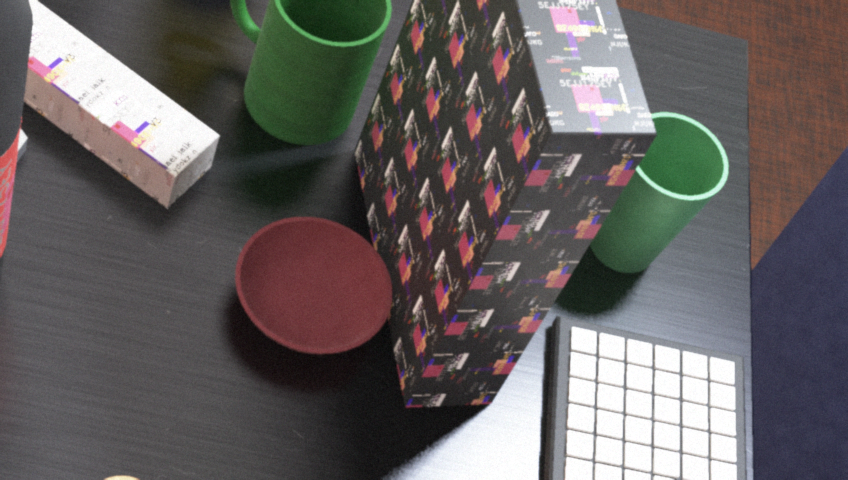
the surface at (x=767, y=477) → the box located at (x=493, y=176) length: 24.5 inches
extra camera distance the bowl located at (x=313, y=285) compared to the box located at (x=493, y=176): 7.0 inches
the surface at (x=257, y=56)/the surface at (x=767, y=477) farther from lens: the surface at (x=767, y=477)
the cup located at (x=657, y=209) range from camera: 44.0 inches
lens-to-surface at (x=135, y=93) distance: 44.0 inches
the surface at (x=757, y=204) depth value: 99.3 inches
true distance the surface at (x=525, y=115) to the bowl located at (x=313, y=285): 10.6 inches
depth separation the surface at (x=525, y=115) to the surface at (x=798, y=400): 21.2 inches
